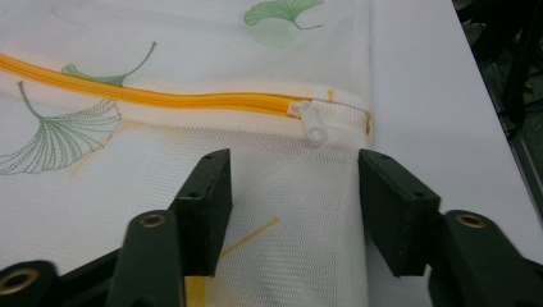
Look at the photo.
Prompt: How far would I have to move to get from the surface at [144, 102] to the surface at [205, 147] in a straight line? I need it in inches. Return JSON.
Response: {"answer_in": 2.2}

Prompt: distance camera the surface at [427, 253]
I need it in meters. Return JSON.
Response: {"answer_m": 0.070}

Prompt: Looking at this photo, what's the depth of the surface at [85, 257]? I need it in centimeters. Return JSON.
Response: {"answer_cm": 9.4}

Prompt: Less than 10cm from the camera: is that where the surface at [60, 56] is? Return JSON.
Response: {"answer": false}

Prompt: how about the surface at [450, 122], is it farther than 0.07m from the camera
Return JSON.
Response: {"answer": true}

